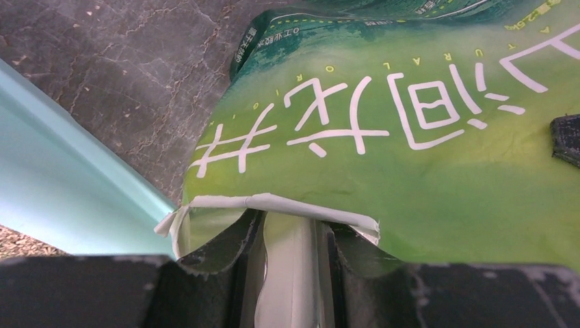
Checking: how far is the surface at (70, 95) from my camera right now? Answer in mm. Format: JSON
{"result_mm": 225}
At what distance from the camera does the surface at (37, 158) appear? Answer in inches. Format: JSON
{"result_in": 5.3}
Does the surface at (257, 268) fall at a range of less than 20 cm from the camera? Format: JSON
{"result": true}
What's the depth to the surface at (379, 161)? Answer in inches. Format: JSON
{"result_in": 4.3}
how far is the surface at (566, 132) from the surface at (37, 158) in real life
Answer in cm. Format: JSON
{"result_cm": 21.0}
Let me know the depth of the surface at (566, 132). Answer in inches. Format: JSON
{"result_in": 3.7}
